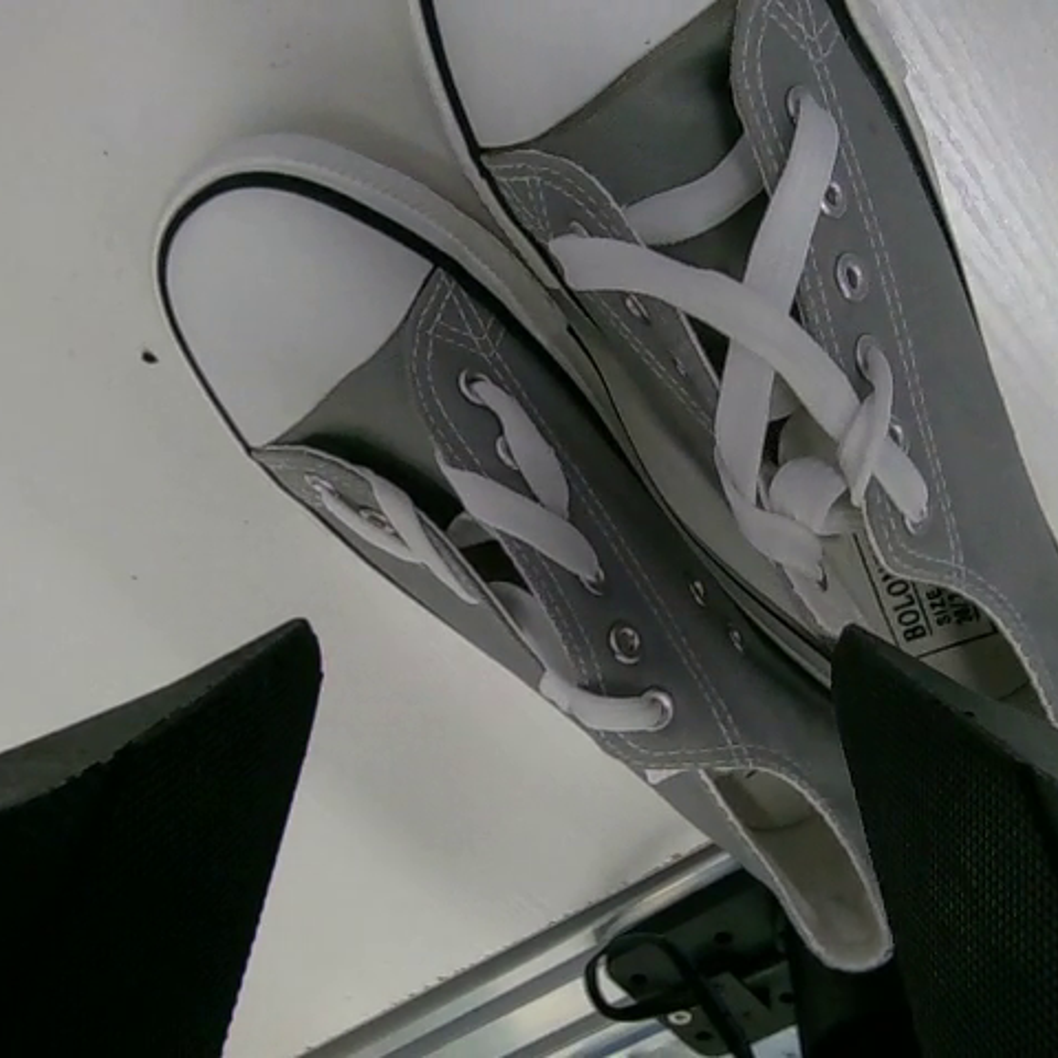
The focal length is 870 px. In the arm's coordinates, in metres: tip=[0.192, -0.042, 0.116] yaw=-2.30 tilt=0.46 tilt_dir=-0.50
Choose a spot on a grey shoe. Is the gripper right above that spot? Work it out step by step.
Grey shoe: pixel (699, 166)
Going straight down, the gripper lands at: (597, 525)
Offset right in the picture: about 0.018 m
Offset up in the picture: about 0.073 m
Picture right, in the arm's axes = (cos(yaw), sin(yaw)) = (cos(-2.30), sin(-2.30)) = (-0.666, -0.746)
Picture up, in the arm's axes = (-sin(yaw), cos(yaw)) = (0.746, -0.666)
Move = offset right * picture right + offset up * picture up = 0.018 * (-0.666, -0.746) + 0.073 * (0.746, -0.666) = (0.042, -0.062) m
Target = tip + move = (0.192, -0.042) + (0.042, -0.062) = (0.234, -0.104) m
Length of the move = sqrt(0.042^2 + (-0.062)^2) = 0.075 m
Lined up (within 0.02 m)? 0.075 >= 0.02, so no
